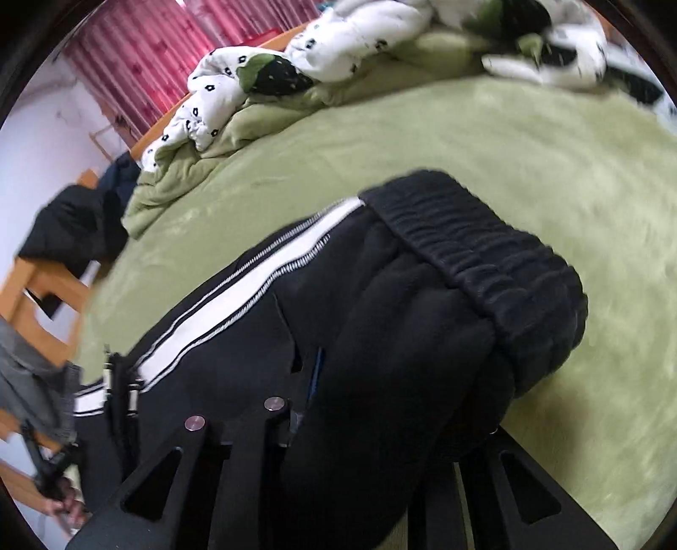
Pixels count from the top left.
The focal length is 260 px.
### Need depth of the spot at x=425, y=412 from the camera.
0.066 m.

### What's the depth of the bunched waistband @ x=486, y=250 in this frame?
0.096 m.

### How far from the camera would you say the spot at x=320, y=256 is?
0.159 m.

